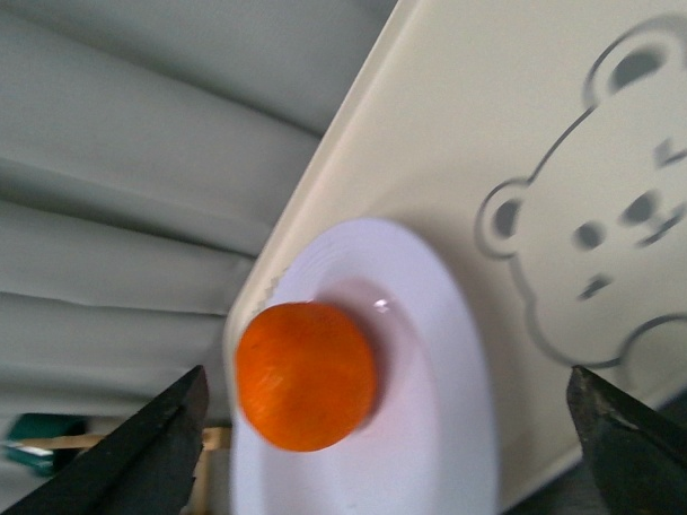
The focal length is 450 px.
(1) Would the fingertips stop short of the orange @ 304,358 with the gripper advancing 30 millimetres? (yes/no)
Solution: Yes.
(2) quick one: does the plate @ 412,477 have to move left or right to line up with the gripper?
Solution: left
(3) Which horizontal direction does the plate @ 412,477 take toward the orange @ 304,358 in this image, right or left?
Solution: left
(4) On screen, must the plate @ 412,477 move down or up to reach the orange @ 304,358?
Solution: up
